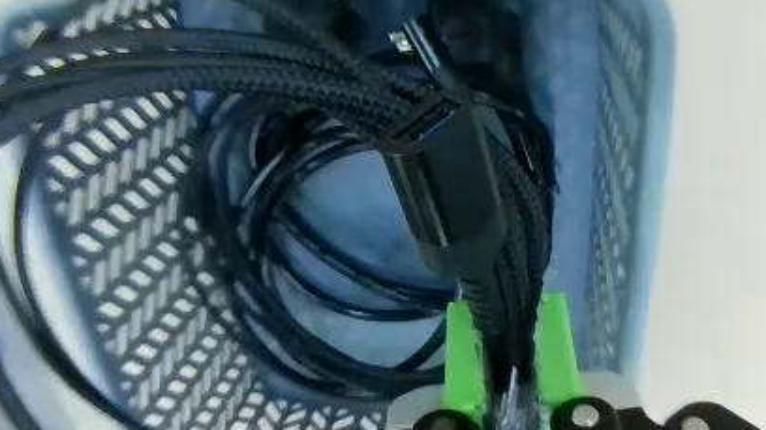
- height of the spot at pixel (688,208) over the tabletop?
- Approx. 0.0 inches.
